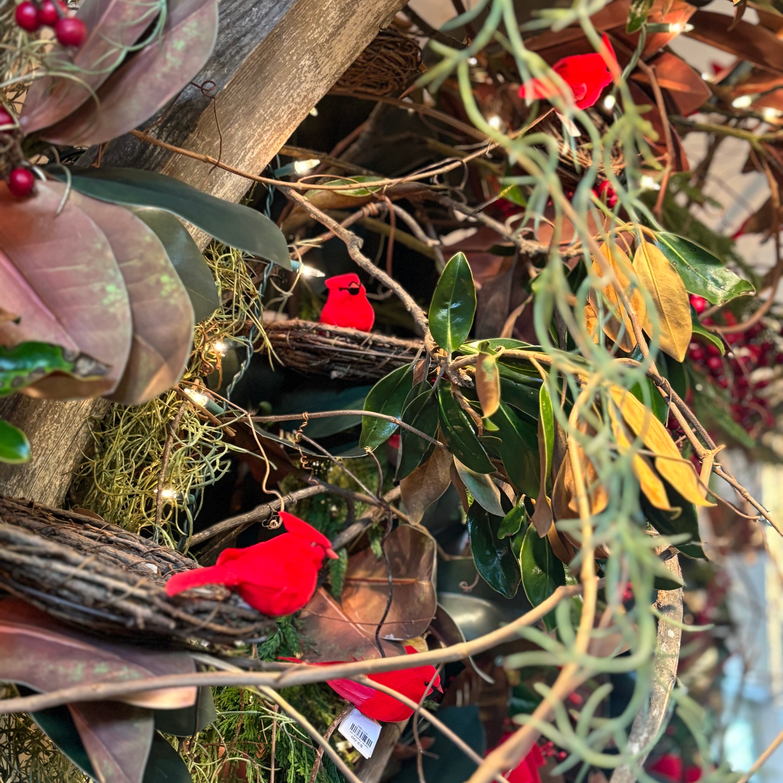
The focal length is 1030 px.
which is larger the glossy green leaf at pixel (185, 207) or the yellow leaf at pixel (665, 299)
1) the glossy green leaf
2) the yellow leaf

1)

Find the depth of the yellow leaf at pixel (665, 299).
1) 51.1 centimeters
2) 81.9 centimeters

2)

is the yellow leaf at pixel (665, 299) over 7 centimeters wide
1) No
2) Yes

1)

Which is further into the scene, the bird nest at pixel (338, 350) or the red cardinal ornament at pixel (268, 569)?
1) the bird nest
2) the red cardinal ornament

1)

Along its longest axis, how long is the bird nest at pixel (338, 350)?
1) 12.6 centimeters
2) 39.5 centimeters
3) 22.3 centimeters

1)

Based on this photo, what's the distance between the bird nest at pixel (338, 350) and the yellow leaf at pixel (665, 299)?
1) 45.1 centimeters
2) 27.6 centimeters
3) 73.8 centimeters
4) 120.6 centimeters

2)

